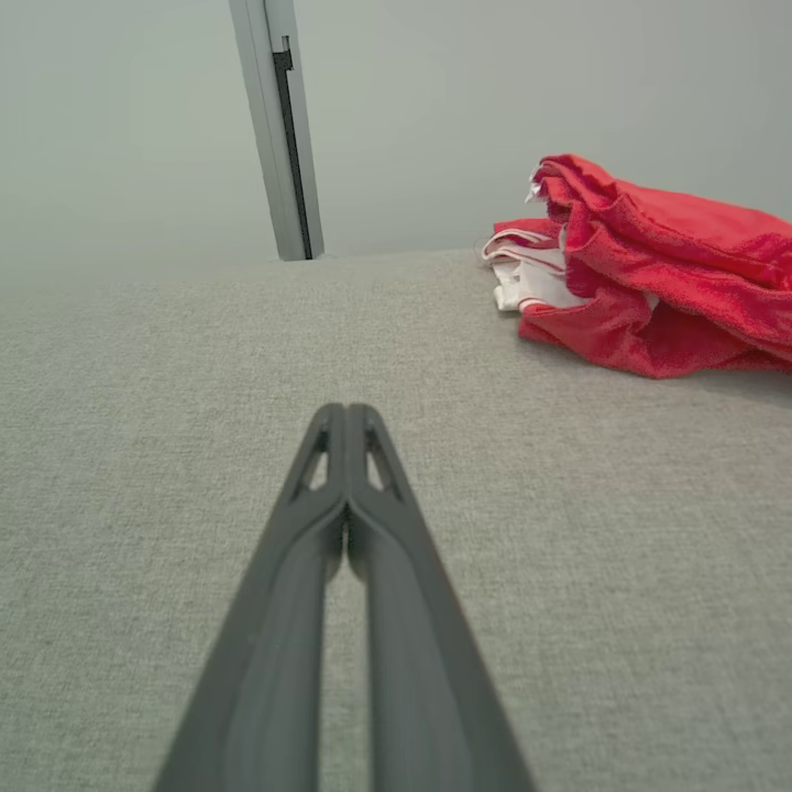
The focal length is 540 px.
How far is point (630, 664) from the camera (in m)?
0.159
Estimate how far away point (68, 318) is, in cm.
37.6
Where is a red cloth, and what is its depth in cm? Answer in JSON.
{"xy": [777, 306], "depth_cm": 22.1}
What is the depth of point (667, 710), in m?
0.149
